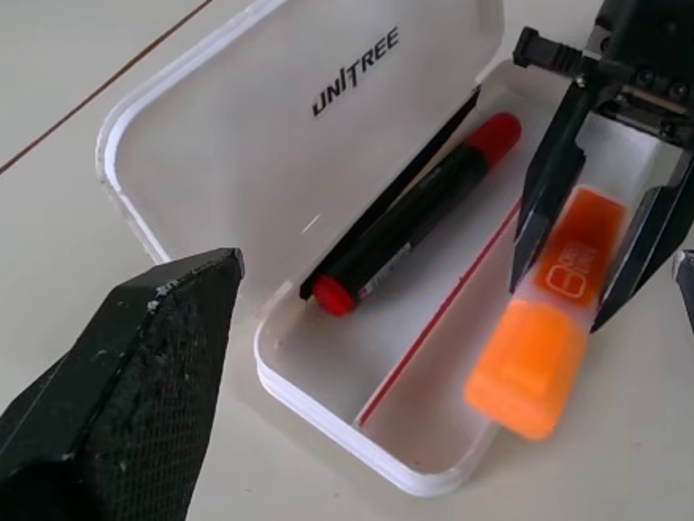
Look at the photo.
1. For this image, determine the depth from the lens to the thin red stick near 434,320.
~233 millimetres
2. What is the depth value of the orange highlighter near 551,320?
~182 millimetres
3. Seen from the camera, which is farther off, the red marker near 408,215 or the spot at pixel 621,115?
the red marker near 408,215
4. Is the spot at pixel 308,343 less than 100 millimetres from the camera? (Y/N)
N
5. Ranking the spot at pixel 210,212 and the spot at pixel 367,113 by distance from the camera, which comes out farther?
the spot at pixel 367,113
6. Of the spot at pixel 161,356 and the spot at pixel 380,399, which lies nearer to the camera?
the spot at pixel 161,356
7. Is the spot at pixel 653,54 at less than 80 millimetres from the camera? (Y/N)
N
